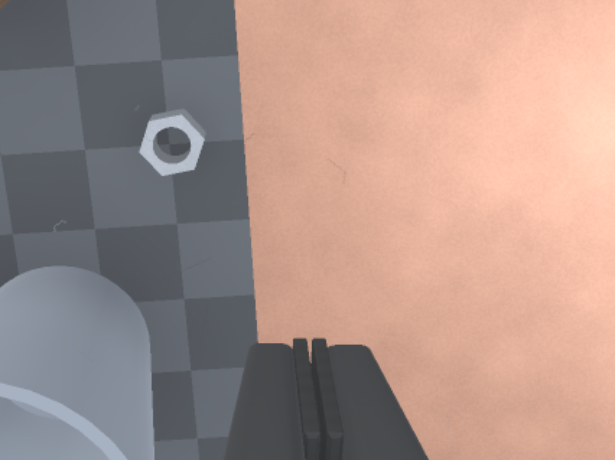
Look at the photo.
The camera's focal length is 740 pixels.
Query: Is the cup less than 160 mm from the gripper's fingertips? Write 1 for yes and 0 for no.
Result: 1
Query: Determine whether the nut is within 300 mm of the end-effector fingertips. Write 1 for yes and 0 for no.
Result: 1
